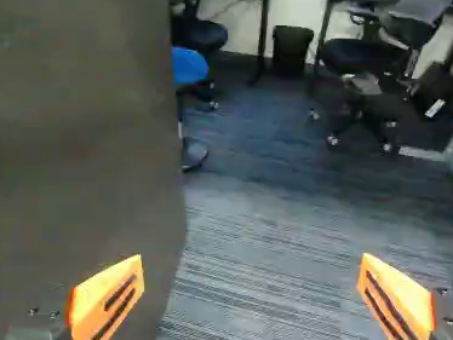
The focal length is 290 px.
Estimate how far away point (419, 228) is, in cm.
141.1
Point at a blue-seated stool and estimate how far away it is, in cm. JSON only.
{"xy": [189, 64], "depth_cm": 128.6}
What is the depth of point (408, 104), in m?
2.546
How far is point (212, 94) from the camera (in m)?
2.368
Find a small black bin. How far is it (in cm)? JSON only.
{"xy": [291, 40], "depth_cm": 261.6}
